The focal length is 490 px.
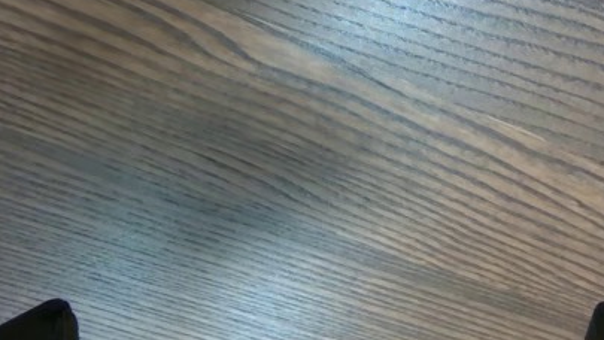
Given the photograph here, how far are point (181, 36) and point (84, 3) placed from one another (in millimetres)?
35

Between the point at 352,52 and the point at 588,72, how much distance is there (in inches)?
3.96

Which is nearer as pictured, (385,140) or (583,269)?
(385,140)

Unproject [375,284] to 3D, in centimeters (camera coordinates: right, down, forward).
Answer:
(3.4, 5.2, 22.1)

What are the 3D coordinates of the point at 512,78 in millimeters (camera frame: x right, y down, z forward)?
(86, -38, 193)

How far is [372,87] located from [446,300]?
0.109 metres

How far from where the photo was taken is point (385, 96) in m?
0.192

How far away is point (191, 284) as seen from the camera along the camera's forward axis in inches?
8.44

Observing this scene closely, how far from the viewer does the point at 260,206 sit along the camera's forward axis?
0.671 ft

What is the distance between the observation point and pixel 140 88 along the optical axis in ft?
0.607

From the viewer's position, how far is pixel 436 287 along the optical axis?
8.84 inches

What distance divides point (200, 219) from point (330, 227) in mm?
55

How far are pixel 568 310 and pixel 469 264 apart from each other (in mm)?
63

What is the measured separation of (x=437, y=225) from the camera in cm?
21.4

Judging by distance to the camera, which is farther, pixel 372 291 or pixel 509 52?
pixel 372 291

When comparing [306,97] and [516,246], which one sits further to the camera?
[516,246]

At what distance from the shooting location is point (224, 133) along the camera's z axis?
0.193m

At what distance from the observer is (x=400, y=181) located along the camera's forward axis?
0.205m

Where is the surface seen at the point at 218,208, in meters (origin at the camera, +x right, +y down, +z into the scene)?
(-0.034, 0.016, 0.203)

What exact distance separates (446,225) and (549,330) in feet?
0.280

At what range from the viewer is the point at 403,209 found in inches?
8.26
